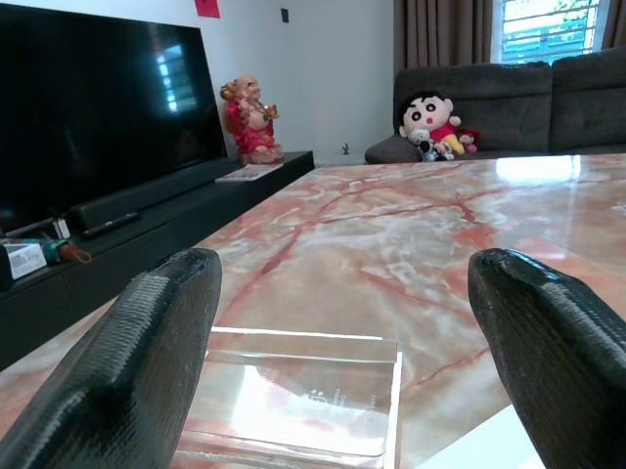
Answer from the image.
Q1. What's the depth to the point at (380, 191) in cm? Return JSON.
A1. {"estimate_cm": 69.6}

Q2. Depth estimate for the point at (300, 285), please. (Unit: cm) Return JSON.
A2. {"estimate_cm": 40.7}

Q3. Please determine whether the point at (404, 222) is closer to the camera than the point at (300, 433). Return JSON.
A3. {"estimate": false}

